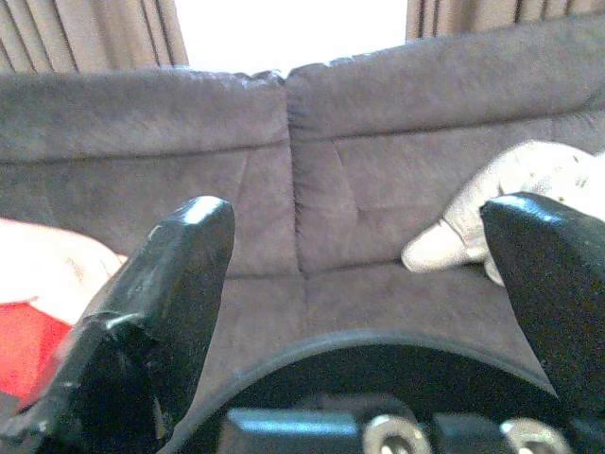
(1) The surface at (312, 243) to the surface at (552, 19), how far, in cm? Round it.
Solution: Best guess: 80 cm.
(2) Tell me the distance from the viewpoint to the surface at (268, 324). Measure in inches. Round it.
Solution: Somewhere near 30 in.
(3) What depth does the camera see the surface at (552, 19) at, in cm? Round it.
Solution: I'd estimate 93 cm.
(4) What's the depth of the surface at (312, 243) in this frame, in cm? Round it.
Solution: It's 92 cm away.
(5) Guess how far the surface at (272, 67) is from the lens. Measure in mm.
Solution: It's 1065 mm away.
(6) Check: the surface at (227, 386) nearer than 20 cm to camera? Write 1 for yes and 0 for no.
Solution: 0
